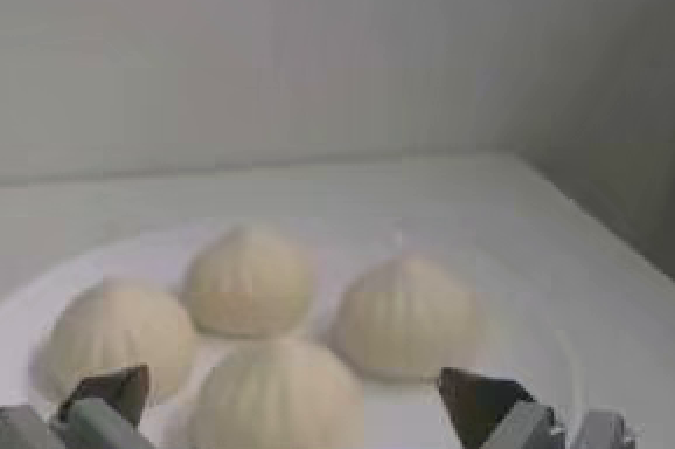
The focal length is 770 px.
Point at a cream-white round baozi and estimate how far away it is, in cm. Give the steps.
Pixel: (124, 326)
Opposite edges: (53, 336), (195, 343)
Apparent size = √((195 - 53)² + (343 - 336)²) = 142 px
Physical size ≈ 7.5 cm
Depth = focal length × physical size / apparent size = 770 × 7.5 / 142 = 40.7 cm
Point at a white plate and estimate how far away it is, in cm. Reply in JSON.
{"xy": [524, 351], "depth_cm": 41.8}
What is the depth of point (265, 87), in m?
0.68
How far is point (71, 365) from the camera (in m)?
0.39
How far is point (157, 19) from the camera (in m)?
0.64
